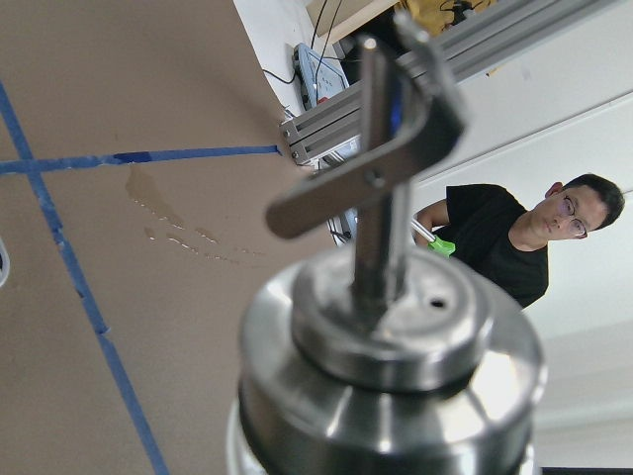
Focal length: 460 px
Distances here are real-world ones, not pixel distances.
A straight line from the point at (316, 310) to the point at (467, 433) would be 0.05 m long.
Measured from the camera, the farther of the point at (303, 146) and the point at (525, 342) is the point at (303, 146).
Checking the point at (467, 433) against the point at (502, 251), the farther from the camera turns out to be the point at (502, 251).
